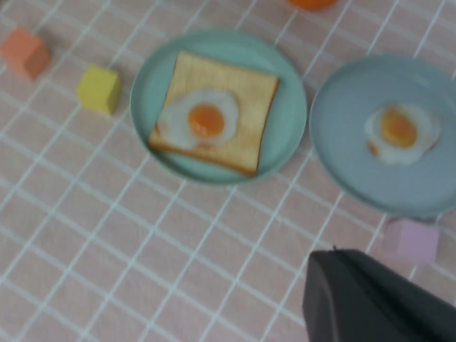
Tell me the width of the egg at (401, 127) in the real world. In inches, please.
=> Just about 3.1 inches.
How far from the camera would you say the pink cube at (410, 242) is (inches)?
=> I'd say 15.8 inches.
